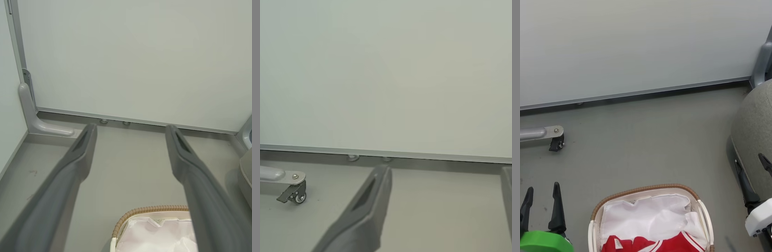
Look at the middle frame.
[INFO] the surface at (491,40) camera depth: 55.5 cm
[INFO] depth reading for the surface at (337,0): 60.7 cm
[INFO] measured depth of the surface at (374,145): 78.4 cm
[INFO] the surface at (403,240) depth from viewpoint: 61.1 cm
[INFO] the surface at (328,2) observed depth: 61.3 cm
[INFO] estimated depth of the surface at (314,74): 71.4 cm
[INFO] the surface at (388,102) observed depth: 69.9 cm
